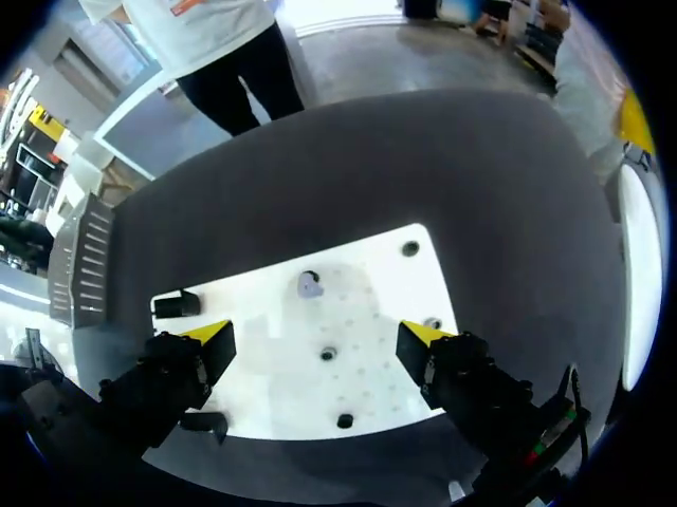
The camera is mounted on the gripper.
[INFO] depth reading for the single pale earbud located at 309,283: 6.5 inches.
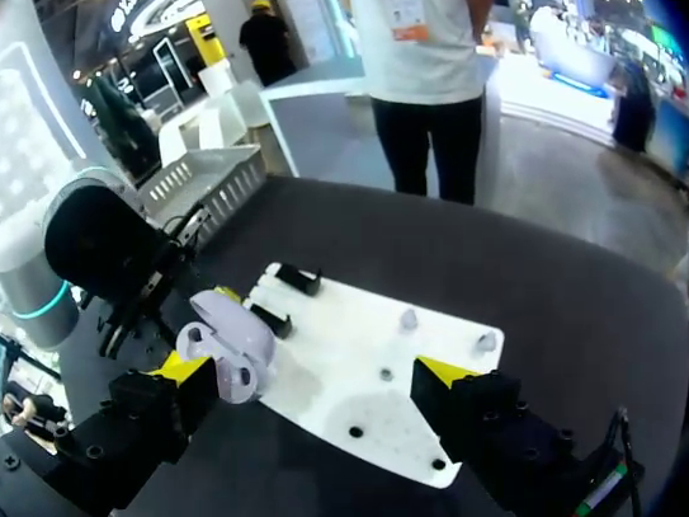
[INFO] depth reading for the case located at 234,344: 4.3 inches.
